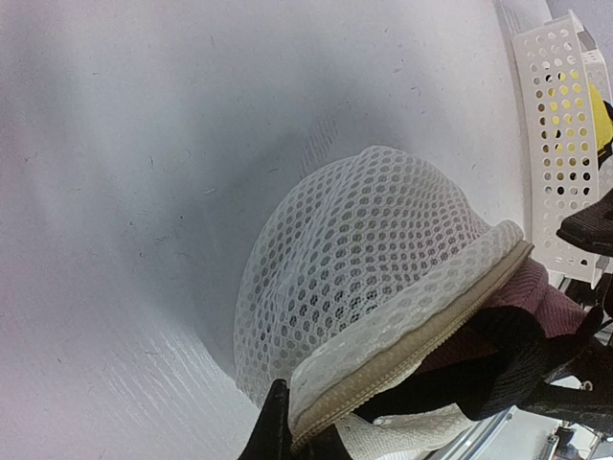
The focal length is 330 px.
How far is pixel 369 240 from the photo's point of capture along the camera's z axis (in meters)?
0.098

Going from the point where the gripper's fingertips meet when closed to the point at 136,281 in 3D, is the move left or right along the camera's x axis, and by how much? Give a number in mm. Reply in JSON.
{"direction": "left", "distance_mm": 71}

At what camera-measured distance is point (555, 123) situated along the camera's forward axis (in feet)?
0.835

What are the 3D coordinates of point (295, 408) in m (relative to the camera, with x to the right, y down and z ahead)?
(-0.001, 0.040, 0.064)

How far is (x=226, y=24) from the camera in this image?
14.0 cm

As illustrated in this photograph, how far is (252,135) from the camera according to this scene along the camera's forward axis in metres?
0.152

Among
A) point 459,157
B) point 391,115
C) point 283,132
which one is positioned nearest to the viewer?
point 283,132

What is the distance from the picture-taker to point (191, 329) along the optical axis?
5.69 inches

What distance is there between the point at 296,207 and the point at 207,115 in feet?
0.194

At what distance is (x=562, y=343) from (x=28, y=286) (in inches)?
8.05

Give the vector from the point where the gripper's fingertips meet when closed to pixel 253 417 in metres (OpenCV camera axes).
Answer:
(-0.025, 0.057, 0.070)

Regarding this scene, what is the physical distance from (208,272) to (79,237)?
61mm

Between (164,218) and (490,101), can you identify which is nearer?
(164,218)

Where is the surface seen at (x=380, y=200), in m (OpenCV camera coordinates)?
(0.027, -0.008, 0.106)

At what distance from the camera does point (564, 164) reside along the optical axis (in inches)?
10.01

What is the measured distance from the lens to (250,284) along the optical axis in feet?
0.485

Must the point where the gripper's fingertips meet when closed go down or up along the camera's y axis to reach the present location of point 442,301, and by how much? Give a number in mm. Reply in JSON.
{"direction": "up", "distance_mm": 34}

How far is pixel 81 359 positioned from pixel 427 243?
15.3 cm

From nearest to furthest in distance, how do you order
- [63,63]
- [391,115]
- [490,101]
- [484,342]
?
1. [484,342]
2. [63,63]
3. [391,115]
4. [490,101]

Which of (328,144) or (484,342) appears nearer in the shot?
(484,342)

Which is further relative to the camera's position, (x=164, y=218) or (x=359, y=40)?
(x=359, y=40)

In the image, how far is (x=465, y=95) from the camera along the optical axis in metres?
0.230

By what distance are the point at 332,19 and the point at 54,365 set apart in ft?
0.777

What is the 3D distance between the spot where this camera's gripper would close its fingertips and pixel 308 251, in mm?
47

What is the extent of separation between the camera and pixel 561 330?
0.247 ft

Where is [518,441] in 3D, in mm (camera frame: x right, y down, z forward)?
(382, 375, 391)

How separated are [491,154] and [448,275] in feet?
0.760
